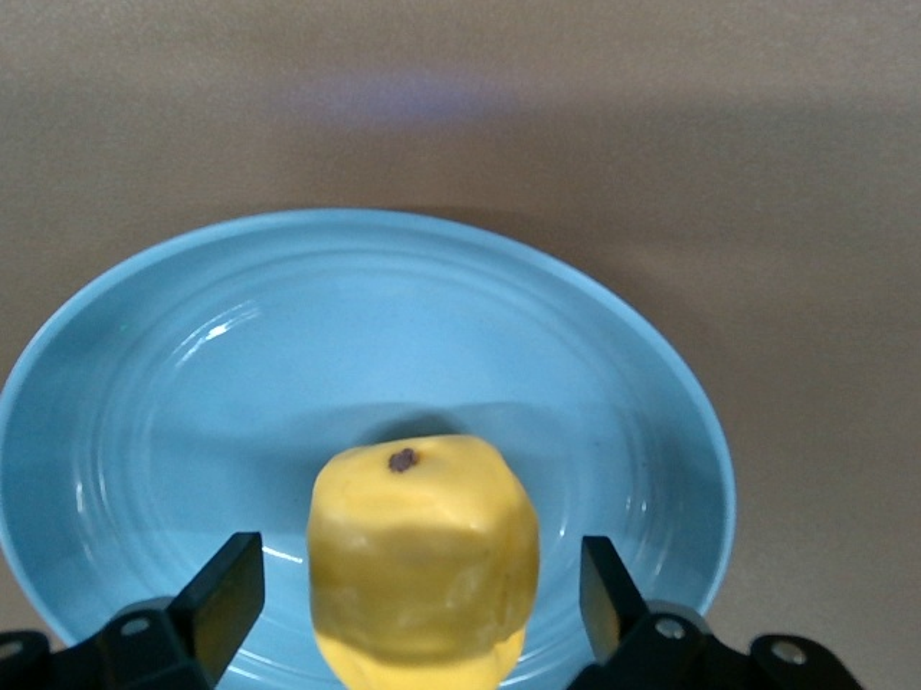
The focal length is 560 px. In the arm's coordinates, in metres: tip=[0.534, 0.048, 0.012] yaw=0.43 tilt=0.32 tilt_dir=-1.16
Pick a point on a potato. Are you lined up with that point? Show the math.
Potato: pixel (425, 561)
Where the gripper would land: (427, 549)
Gap right in the image ~ 0.003 m
Gap up in the image ~ 0.030 m (measured parallel to the ground, though from here the point appears below the landing spot)
Image right, in the arm's axes = (cos(yaw), sin(yaw)) = (cos(0.43), sin(0.43)) = (0.909, 0.417)
Image up, in the arm's axes = (-sin(yaw), cos(yaw)) = (-0.417, 0.909)
Move = gap right * image right + gap up * image up = 0.003 * (0.909, 0.417) + 0.030 * (-0.417, 0.909) = (-0.010, 0.029) m
New position = tip + move = (0.534, 0.048) + (-0.010, 0.029) = (0.524, 0.077) m
Length of the move = sqrt((-0.010)**2 + 0.029**2) = 0.031 m
Lined up (within 0.02 m)? 0.031 >= 0.02, so no
